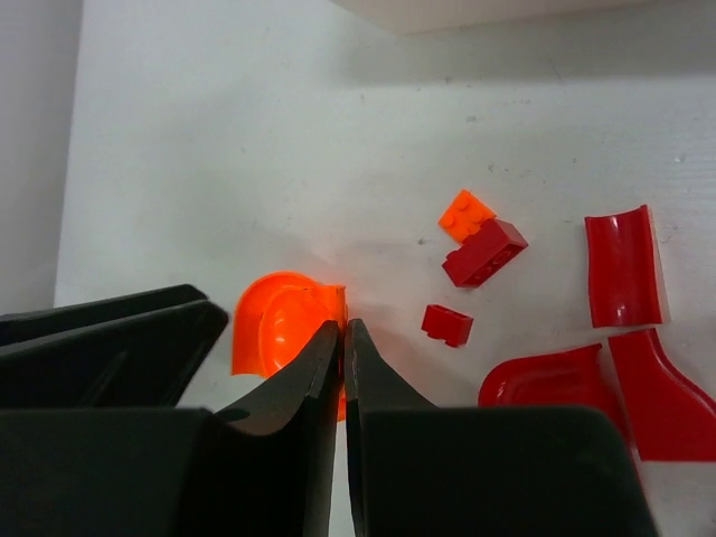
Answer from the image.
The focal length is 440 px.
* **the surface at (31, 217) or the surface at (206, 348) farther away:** The surface at (31, 217).
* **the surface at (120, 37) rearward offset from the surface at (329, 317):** 24.3 centimeters.
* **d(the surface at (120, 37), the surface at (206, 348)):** 37.0 centimeters.
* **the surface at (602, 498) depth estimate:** 2.9 centimeters.
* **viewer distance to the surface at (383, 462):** 3.1 centimeters.
